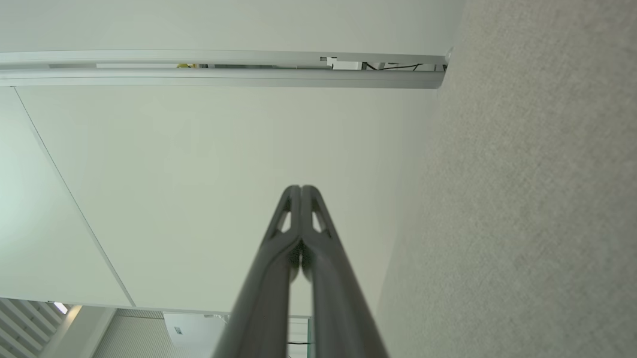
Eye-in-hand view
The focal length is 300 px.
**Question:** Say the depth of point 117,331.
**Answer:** 2631 mm

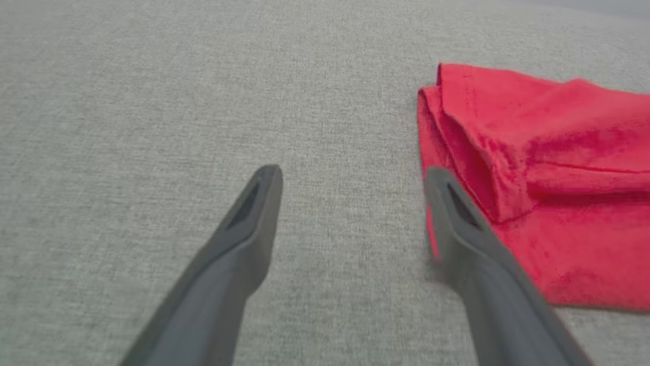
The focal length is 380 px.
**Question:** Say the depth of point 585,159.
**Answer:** 166 mm

